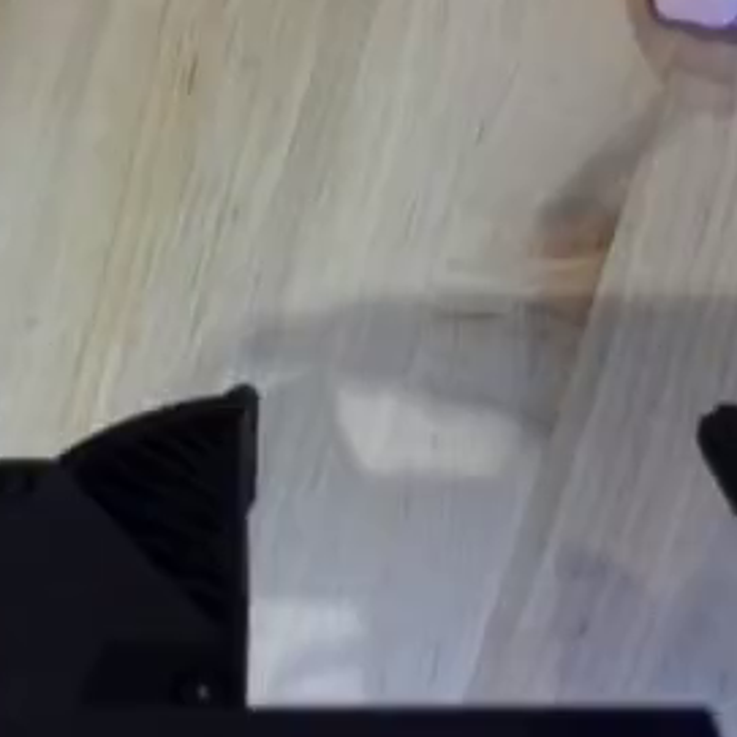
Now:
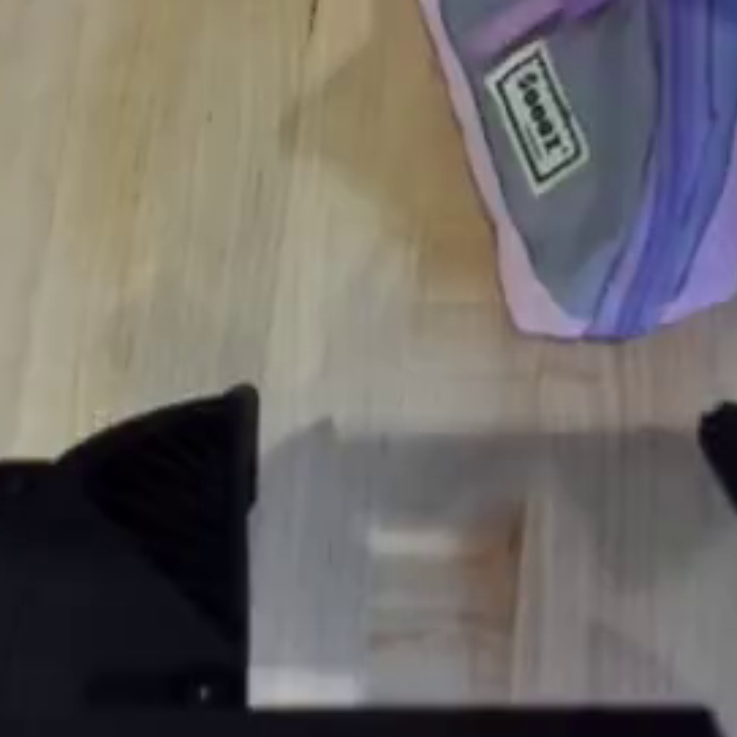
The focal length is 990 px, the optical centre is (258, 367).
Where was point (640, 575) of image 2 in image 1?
[725, 291]
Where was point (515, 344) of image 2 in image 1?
[649, 32]
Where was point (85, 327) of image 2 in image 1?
out of view
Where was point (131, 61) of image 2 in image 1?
out of view
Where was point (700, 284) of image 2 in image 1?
out of view
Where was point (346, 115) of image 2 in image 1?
out of view
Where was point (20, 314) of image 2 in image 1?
out of view
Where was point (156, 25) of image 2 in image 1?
out of view
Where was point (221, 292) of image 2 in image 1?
out of view
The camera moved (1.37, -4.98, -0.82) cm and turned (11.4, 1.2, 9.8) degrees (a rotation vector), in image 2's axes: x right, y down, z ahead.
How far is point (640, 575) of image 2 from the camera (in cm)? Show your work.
Same point in image 1: (725, 291)
Lens distortion: small
With the camera's turn undone = (725, 291) rotated by (-11.4, -1.2, -9.8) degrees = (696, 412)
Shift in y = 412 - 575 = -163 px
Pixels from centre = 412 - 367 = 45 px
Depth = (focal length * move down - pixels from centre * move ahead) / shift = (990 * (-4.98) - 45 * (-0.82)) / (-163) = (-4930.2 - (-36.9)) / (-163) = -4893.3 / (-163) = 30.0 cm
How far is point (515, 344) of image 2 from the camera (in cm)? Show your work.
Same point in image 1: (649, 32)
Lens distortion: small
With the camera's turn undone = (649, 32) rotated by (-11.4, -1.2, -9.8) degrees = (564, 186)
Shift in y = 186 - 344 = -158 px
Pixels from centre = 186 - 367 = -181 px
Depth = (focal length * move down - pixels from centre * move ahead) / shift = (990 * (-4.98) - (-181) * (-0.82)) / (-158) = (-4930.2 - 148.42) / (-158) = -5078.62 / (-158) = 32.1 cm
